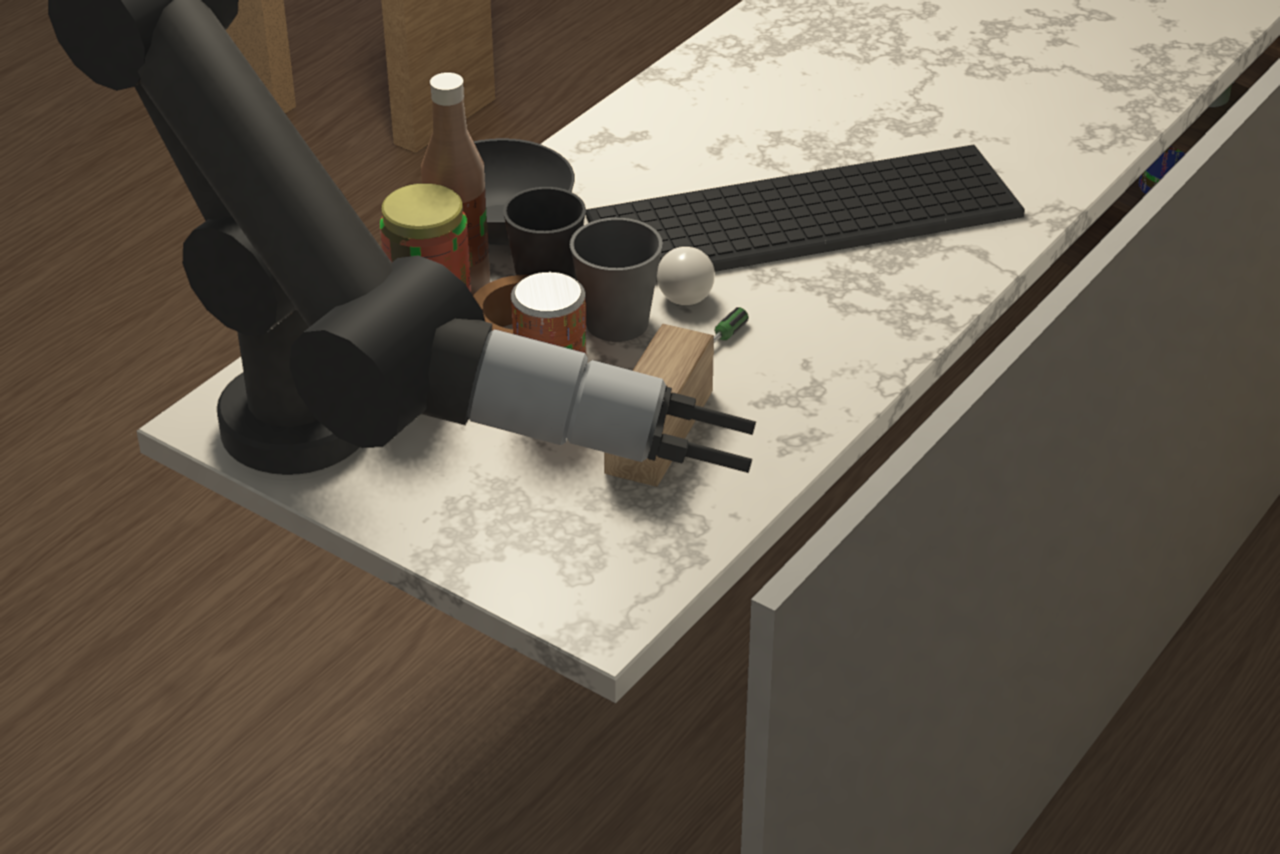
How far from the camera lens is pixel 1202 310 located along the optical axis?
2.217 metres

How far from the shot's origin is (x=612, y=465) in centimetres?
193.8

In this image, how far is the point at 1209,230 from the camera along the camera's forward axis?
213.0cm

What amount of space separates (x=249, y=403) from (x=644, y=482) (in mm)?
361

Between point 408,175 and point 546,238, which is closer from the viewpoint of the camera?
point 546,238

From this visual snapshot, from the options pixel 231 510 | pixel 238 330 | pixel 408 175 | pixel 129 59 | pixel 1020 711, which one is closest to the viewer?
pixel 129 59

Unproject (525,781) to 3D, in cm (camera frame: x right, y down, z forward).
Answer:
(-13.0, 40.2, 248.2)

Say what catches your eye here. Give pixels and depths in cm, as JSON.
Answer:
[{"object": "keyboard", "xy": [827, 208], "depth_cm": 225.0}]

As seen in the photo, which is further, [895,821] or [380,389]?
[895,821]

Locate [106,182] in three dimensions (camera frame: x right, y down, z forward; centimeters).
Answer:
(-84.0, -38.5, 344.6)

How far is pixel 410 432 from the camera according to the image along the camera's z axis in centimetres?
199.5

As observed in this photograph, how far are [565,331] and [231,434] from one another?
0.310 meters

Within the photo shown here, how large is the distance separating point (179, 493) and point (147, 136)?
90.4cm

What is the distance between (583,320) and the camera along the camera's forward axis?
1.964 meters

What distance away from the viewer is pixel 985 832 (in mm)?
2280

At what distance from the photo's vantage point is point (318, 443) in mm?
1932

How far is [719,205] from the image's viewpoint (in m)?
2.252

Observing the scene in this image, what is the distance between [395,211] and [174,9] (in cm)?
33.7
